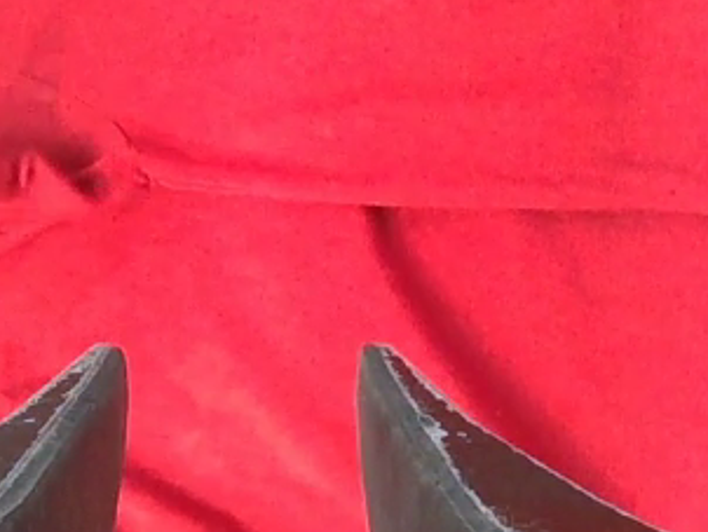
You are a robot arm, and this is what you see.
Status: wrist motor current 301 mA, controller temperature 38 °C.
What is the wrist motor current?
301 mA
Please determine how far apart the red shirt at (615, 59) and the spot at (627, 181) are. Don't use digits.
four centimetres
How far does the camera sit from the spot at (331, 120)? Don't use digits.
thirty-two centimetres
The spot at (493, 137) or the spot at (221, 380), farther from camera?
the spot at (221, 380)
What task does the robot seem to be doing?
It seems to be handling or folding a piece of cloth.
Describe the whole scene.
Red fabric fills the view, with a long fold or edge running across it and some soft creases. Two worn, dark grey gripper fingers reach in from the bottom, with their tips apart and nothing held between them.
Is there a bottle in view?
No, there is no bottle in view.
For this image, determine the depth of the red shirt at (615, 59). Don't use digits.
twenty-eight centimetres
